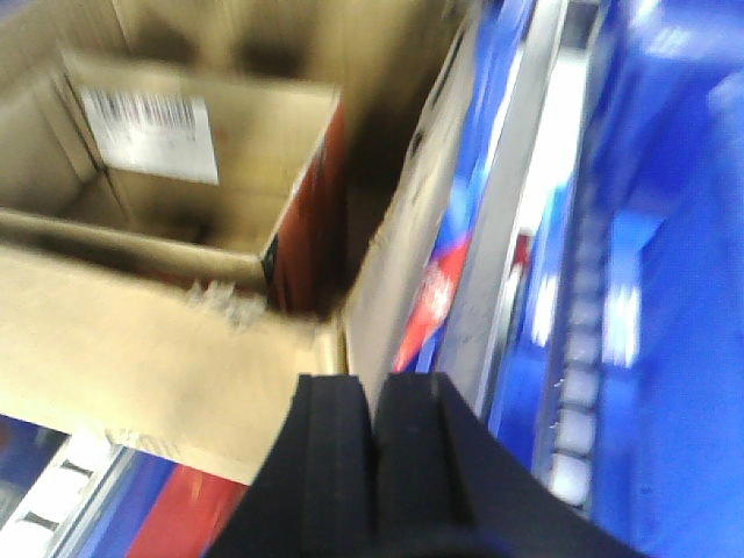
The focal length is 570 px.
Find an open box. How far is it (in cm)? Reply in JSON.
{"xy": [176, 337], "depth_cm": 24.1}
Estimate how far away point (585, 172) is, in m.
0.555
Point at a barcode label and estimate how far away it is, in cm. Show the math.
Pixel: (152, 133)
Edges: (89, 124), (213, 142)
Size in pixels = √((213 - 89)² + (142 - 124)²) = 125 px
Real size ≈ 9.8 cm
Distance from the camera = focal length · real size / size in pixels = 570 · 9.8 / 125 = 44.7 cm
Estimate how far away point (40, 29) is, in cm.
40.3
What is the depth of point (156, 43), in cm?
48.9
